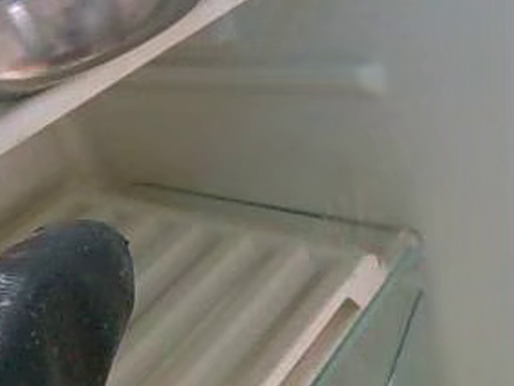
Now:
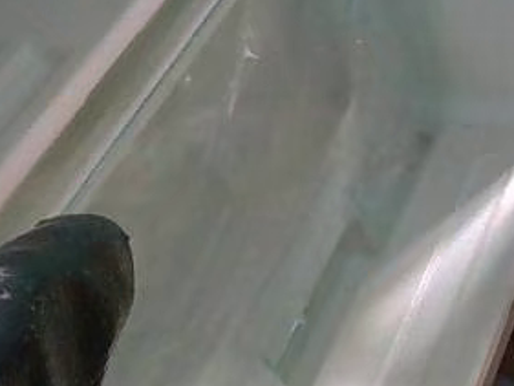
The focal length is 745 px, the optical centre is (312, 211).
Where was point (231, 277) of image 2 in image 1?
out of view
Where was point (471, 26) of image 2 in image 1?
out of view
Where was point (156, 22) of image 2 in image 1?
out of view
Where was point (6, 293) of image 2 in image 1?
on the gripper
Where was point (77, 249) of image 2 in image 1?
on the gripper
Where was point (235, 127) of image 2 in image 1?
out of view
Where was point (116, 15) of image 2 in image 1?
out of view
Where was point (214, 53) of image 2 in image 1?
out of view
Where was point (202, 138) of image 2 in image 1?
out of view
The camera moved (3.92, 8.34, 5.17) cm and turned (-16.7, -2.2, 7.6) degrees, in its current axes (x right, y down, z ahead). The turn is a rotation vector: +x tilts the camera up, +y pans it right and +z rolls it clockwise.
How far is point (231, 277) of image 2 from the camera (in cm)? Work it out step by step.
Match in image 1: out of view, so can't triangulate
Estimated depth ≈ 35.3 cm
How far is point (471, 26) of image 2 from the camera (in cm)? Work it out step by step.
Match in image 1: out of view, so can't triangulate
Estimated depth ≈ 44.3 cm
